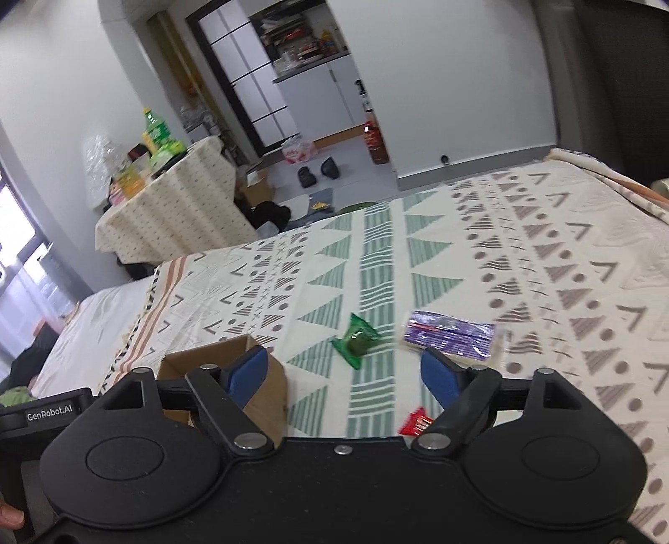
How far back from the lens is point (180,37)? Use metres. Number only.
2.26
I'd like the distance from the camera to point (448,500). Use metres. Number only.
0.04
quick q: point (104,114) under 3 meters from the cam?
Yes.
I want to know how far point (91,163) is from point (505,385). Use metres. Number only.
2.11
camera distance: point (91,163) less than point (109,399)?
No.
Tell me whether point (85,282) is closer to the camera than point (505,385).
No.
Now find how far point (85,282) is from point (109,399). Use metres. Number only.
2.08
